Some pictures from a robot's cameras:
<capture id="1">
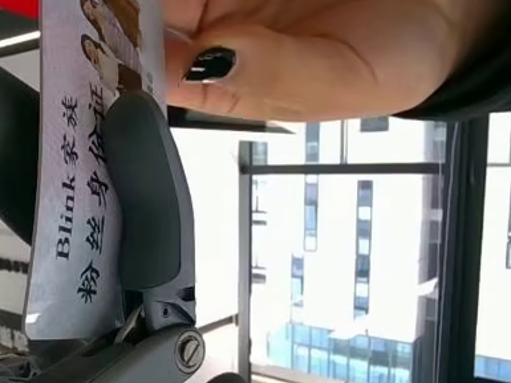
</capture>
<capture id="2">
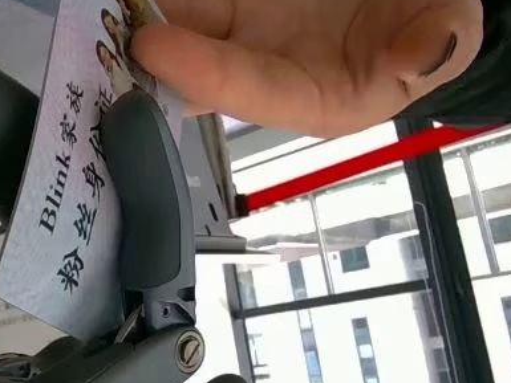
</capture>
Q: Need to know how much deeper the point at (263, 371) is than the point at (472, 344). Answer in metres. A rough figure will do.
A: 0.9 m
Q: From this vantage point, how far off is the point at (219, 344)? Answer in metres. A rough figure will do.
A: 3.9 m
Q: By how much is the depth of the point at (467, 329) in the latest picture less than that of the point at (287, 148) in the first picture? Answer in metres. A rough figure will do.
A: 1.0 m
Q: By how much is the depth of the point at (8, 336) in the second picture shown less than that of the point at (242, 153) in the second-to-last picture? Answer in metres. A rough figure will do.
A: 0.6 m
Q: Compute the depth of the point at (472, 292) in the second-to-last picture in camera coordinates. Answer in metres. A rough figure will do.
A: 3.4 m
